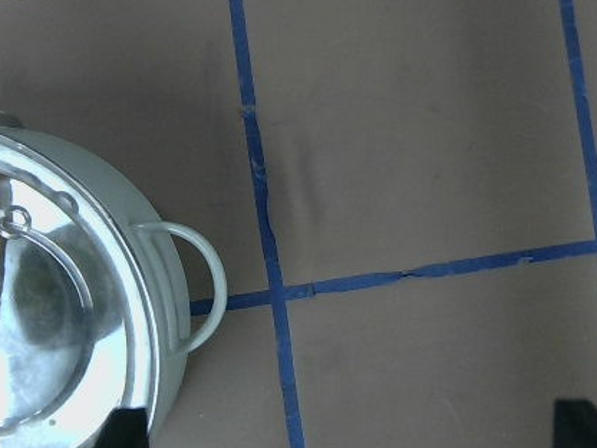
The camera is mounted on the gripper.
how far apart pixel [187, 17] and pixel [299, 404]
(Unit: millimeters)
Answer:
280 mm
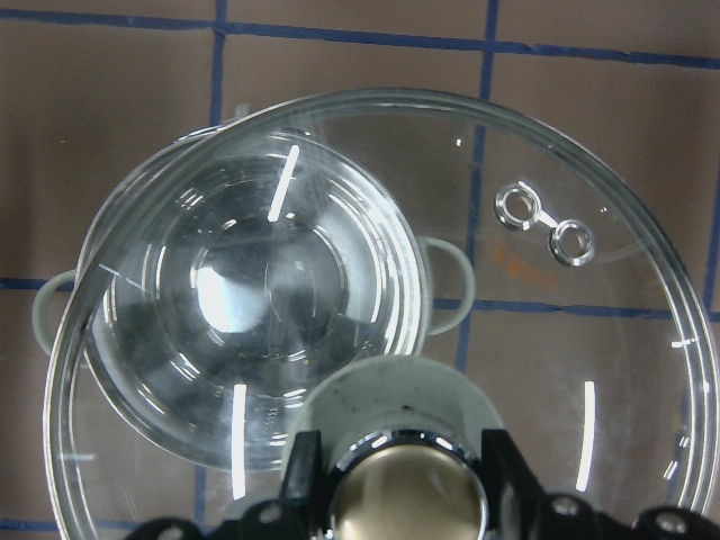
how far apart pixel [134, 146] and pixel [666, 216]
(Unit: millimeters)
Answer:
499 mm
